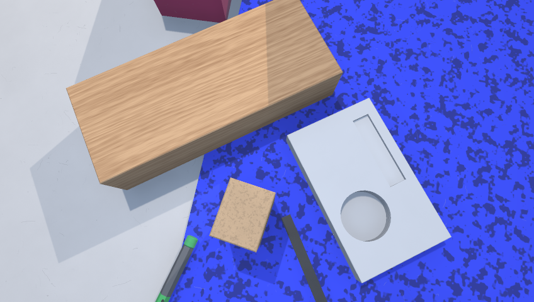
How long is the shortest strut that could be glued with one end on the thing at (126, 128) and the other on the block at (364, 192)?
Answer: 0.023 metres
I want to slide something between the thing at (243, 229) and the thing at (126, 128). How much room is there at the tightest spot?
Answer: 0.049 metres
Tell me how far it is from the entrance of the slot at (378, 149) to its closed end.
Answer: 0.003 metres
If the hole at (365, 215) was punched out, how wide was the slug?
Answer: 0.045 metres
